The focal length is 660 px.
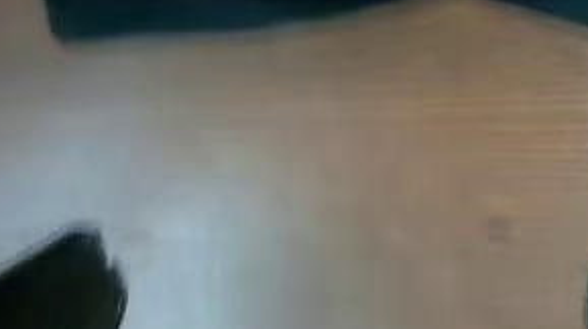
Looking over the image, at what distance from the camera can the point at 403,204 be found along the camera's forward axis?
7.00 inches

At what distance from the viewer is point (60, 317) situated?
3.38 inches

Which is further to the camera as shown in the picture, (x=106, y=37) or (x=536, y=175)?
(x=106, y=37)

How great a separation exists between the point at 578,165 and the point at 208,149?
4.08 inches

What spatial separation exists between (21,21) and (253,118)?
3.22 inches

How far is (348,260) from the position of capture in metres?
0.195

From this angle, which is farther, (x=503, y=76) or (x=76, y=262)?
(x=503, y=76)

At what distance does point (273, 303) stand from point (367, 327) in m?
0.032

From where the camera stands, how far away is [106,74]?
0.202 m

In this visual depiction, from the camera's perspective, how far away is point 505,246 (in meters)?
0.170

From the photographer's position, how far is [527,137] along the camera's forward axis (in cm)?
15.4

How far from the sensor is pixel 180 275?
0.752 feet

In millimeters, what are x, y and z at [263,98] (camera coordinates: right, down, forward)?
(-8, -18, 182)

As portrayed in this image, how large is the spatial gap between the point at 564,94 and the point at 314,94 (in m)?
0.063

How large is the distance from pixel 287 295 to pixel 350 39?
3.49 inches

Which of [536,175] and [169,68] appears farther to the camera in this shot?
[169,68]

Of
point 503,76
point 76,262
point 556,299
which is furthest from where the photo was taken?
point 556,299

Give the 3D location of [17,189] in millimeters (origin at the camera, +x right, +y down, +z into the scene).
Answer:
(-97, 8, 245)

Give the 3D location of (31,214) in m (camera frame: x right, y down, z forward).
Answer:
(-0.093, 0.017, 0.249)

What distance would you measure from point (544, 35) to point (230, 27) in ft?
0.264

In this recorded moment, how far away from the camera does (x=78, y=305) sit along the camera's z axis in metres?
0.091

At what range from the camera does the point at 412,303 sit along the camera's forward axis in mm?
192

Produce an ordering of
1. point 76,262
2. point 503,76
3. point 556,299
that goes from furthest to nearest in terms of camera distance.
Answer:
point 556,299
point 503,76
point 76,262
